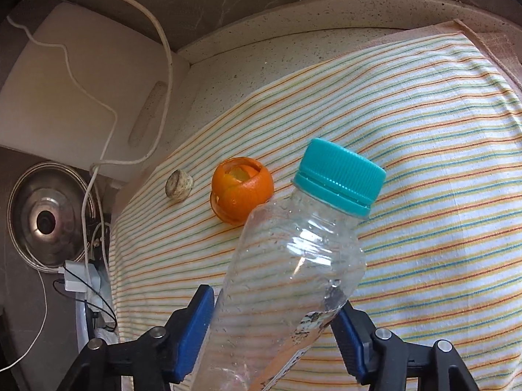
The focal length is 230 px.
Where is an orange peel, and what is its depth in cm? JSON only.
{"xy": [242, 192], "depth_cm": 15.7}
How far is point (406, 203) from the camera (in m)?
0.111
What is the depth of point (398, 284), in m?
0.108
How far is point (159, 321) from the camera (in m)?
0.244
